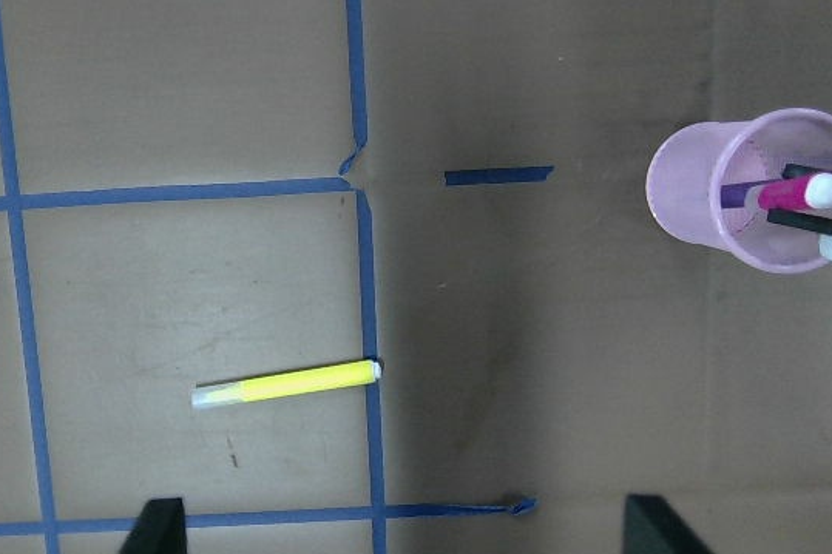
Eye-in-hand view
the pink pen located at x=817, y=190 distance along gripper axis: 19 centimeters
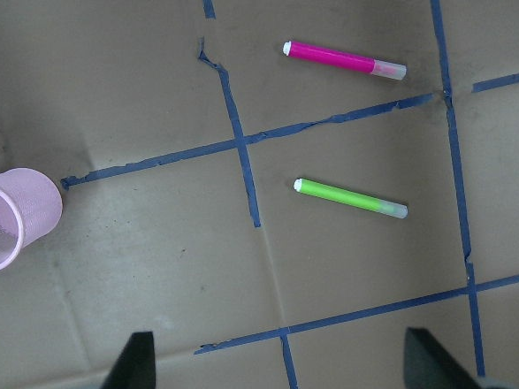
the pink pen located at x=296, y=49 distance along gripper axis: 29 centimeters
